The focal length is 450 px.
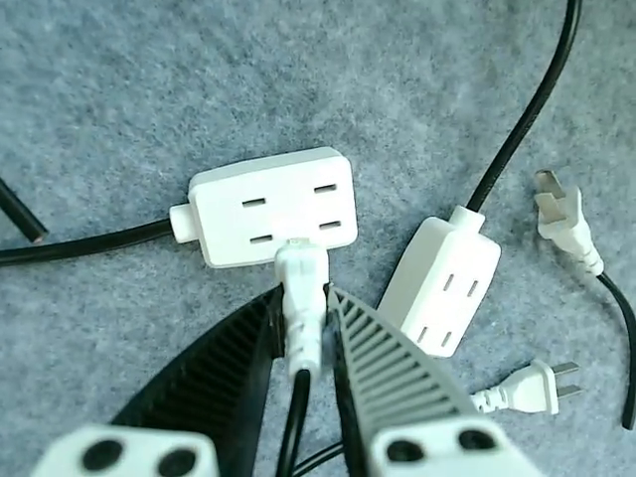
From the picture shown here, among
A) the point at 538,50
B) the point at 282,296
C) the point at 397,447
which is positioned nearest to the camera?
the point at 397,447

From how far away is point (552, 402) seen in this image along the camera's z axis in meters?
0.213

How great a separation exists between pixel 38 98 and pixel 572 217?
197 millimetres

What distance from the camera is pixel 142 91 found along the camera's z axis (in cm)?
14.0

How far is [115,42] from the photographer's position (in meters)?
0.134

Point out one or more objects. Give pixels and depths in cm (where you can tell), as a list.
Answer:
- white plug (299, 271): 13.2 cm
- black cable (527, 119)

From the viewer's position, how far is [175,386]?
0.296ft

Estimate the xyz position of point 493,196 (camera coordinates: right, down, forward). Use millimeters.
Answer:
(73, -19, 188)

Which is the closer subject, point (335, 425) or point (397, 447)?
point (397, 447)

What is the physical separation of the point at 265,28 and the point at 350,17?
0.029m

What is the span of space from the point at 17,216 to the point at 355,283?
11.6 centimetres

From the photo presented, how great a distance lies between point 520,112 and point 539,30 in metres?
0.031

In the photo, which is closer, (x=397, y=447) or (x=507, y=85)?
(x=397, y=447)

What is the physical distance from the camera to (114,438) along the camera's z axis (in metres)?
0.074

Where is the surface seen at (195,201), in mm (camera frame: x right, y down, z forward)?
(-38, -12, 139)

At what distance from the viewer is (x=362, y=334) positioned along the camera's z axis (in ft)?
0.364

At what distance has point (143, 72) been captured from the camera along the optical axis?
0.453 ft

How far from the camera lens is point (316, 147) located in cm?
16.1
